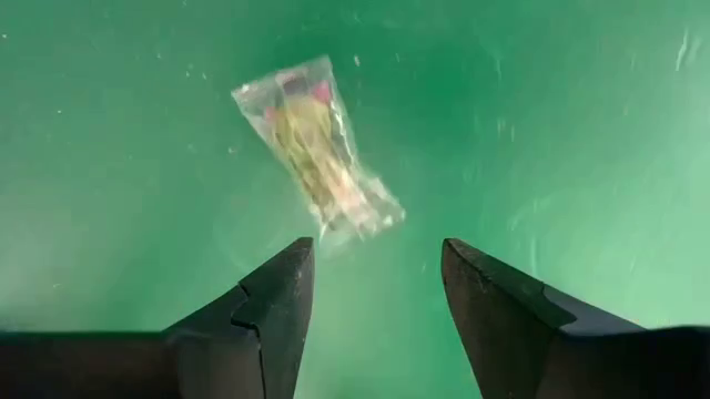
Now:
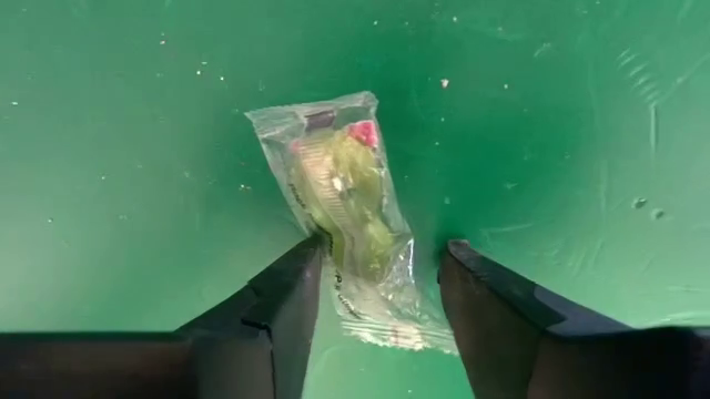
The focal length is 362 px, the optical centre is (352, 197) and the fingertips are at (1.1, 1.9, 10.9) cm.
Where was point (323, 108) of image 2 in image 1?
[293, 73]
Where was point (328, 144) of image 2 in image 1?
[300, 110]
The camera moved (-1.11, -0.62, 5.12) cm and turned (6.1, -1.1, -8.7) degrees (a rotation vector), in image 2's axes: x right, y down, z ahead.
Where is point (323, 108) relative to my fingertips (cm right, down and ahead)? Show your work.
Match in image 1: (293, 73)
Lens distortion: small
With the camera's turn undone = (293, 73) rotated by (-6.1, 1.1, 8.7) degrees = (318, 108)
Shift in x = 318 - 323 = -5 px, too small to triangulate
Depth ~ 9.3 cm
Right of the camera = (x - centre x) * depth / focal length = (323 - 352) * 9.3 / 362 = -0.7 cm
Down from the camera = (y - centre y) * depth / focal length = (108 - 197) * 9.3 / 362 = -2.3 cm
Offset = (right, down, depth) - fingertips = (-0.7, -2.3, 9.3) - (1.1, 1.9, 10.9) = (-1.8, -4.2, -1.6) cm
Between the fingers? no
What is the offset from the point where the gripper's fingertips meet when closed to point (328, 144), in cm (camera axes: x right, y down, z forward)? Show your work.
Match in image 1: (300, 110)
Lens distortion: small
With the camera's turn undone = (300, 110) rotated by (-6.1, 1.1, 8.7) degrees = (319, 144)
Shift in x = 319 - 328 = -9 px, too small to triangulate
Depth ~ 9.5 cm
Right of the camera = (x - centre x) * depth / focal length = (328 - 352) * 9.5 / 362 = -0.6 cm
Down from the camera = (y - centre y) * depth / focal length = (144 - 197) * 9.5 / 362 = -1.4 cm
Offset = (right, down, depth) - fingertips = (-0.6, -1.4, 9.5) - (1.1, 1.9, 10.9) = (-1.7, -3.3, -1.4) cm
Between the fingers? no
